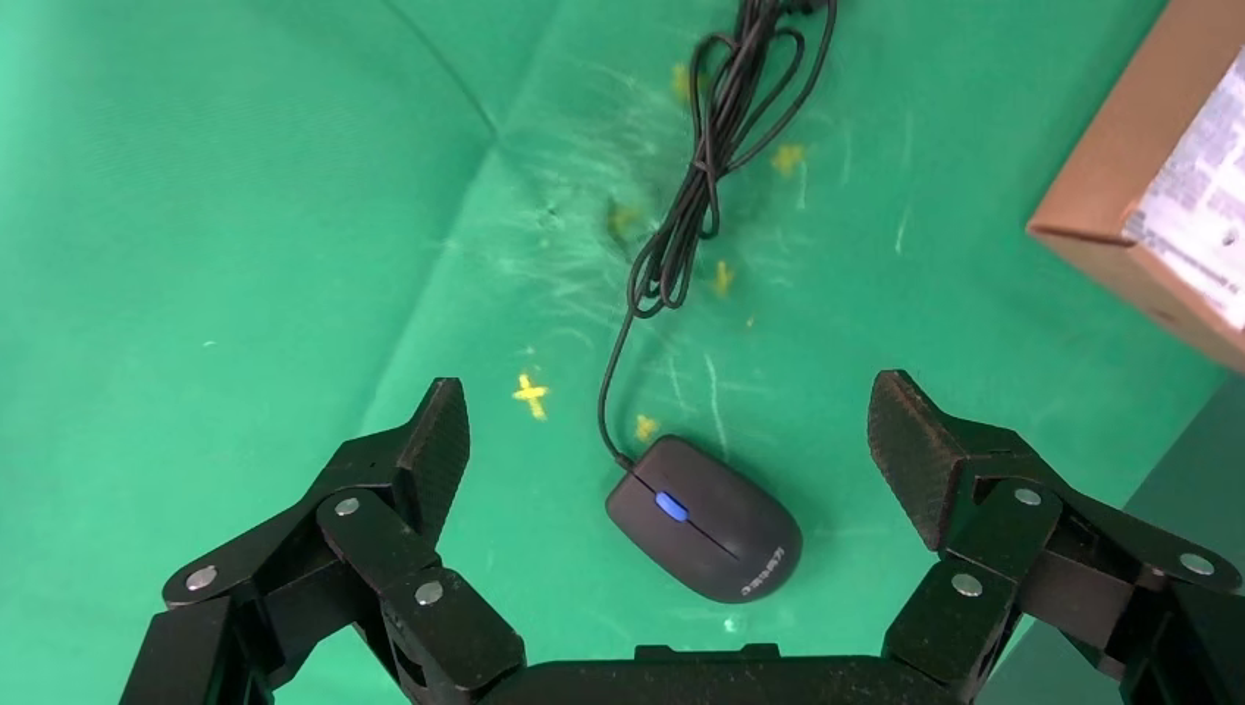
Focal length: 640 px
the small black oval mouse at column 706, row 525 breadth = 2.4 in
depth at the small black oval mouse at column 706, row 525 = 12.0 in
